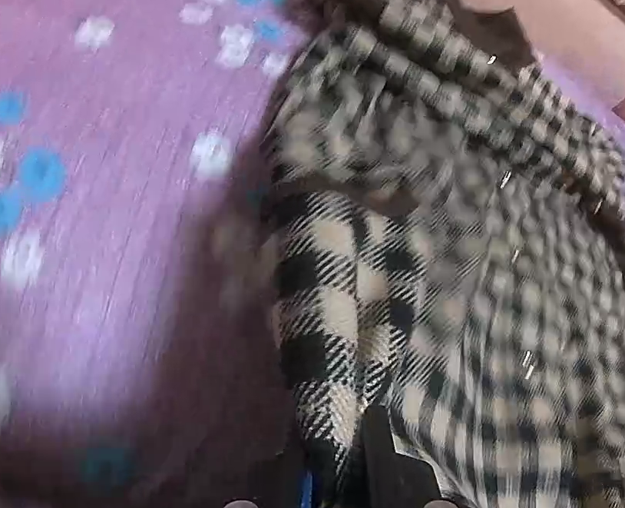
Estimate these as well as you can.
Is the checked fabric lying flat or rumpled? The checked fabric is rumpled, with folds in it.
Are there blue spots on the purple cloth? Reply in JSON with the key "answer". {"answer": "yes"}
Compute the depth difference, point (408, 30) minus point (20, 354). 17.0cm
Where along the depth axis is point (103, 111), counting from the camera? 23.5cm
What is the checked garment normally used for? It is normally worn as clothing.
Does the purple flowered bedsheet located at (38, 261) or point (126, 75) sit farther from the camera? point (126, 75)
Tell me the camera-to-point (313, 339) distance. 14.0cm
